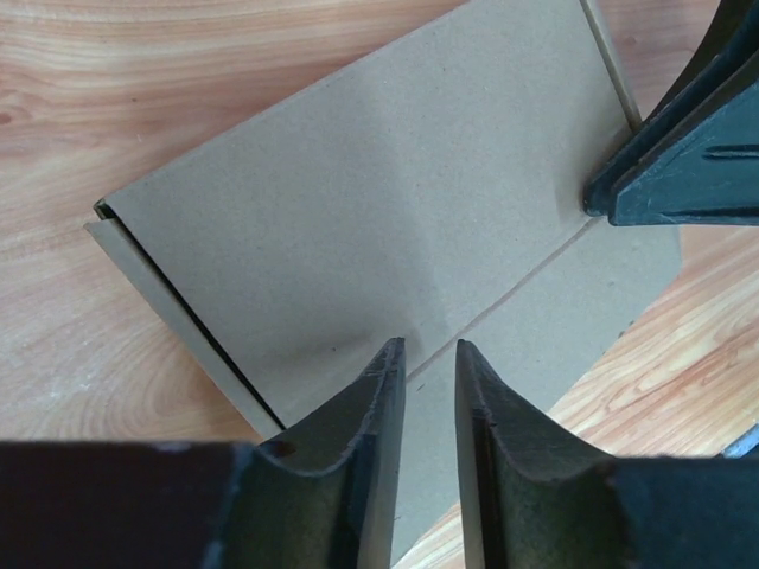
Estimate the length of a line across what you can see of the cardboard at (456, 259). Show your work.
Physical span ≈ 13.6 cm
Edge pixels: (312, 85), (565, 390)
Span in pixels = √((565 − 312)² + (390 − 85)²) = 396 px
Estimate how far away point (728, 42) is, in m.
0.18
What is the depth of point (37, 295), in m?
0.16
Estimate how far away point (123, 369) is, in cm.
16.9
